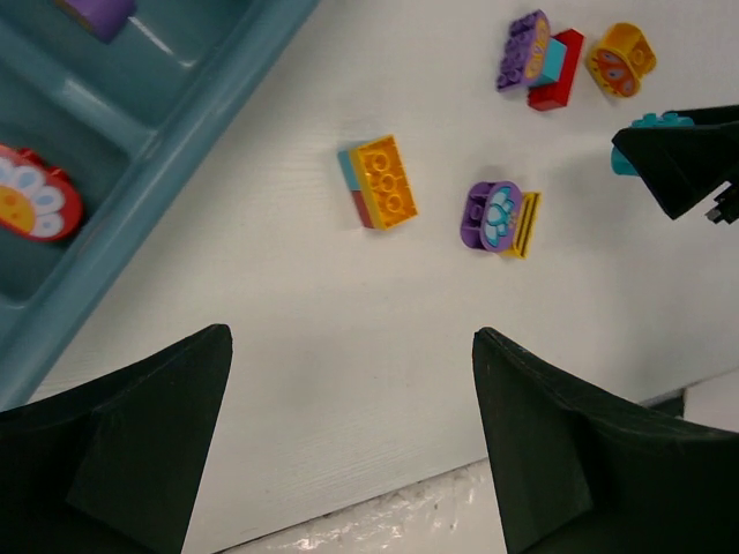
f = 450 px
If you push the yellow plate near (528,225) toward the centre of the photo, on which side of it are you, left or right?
Right.

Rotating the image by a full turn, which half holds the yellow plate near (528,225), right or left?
Right.

